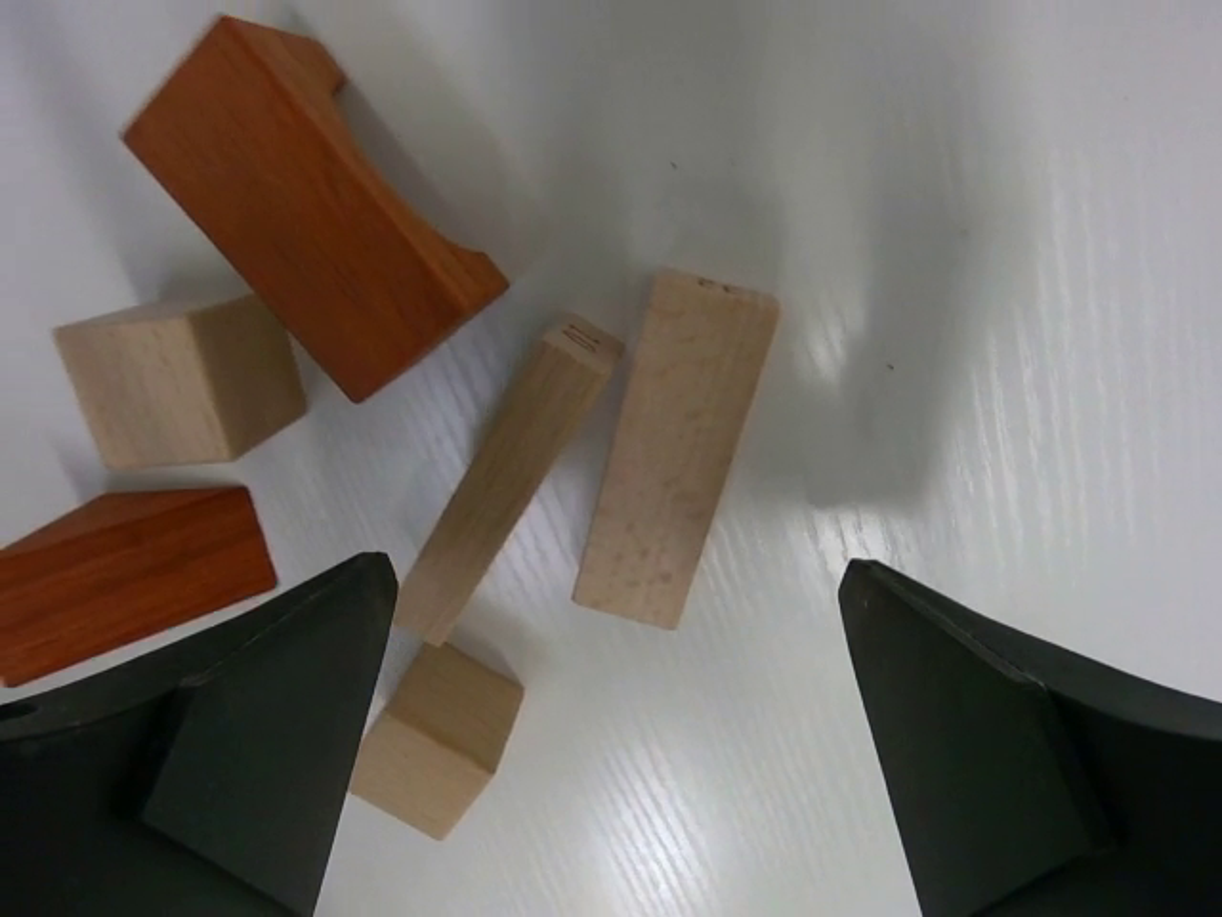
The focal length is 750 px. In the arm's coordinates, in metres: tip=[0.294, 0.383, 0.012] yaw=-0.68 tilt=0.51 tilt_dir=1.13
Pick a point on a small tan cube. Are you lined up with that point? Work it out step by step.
Small tan cube: at (180, 383)
Where the gripper would land: (619, 547)
Gap right in the picture ≈ -0.081 m
Gap up in the picture ≈ 0.038 m
Picture right, in the arm's axes = (cos(yaw), sin(yaw)) = (cos(-0.68), sin(-0.68)) = (0.778, -0.629)
Picture up, in the arm's axes = (-sin(yaw), cos(yaw)) = (0.629, 0.778)
Move = gap right × picture right + gap up × picture up = -0.081 × (0.778, -0.629) + 0.038 × (0.629, 0.778) = (-0.039, 0.081) m
Target = tip + move = (0.294, 0.383) + (-0.039, 0.081) = (0.255, 0.464) m
Distance to move = √((-0.039)² + 0.081²) = 0.090 m
Lined up (within 0.02 m)? 0.090 ≥ 0.02, so no
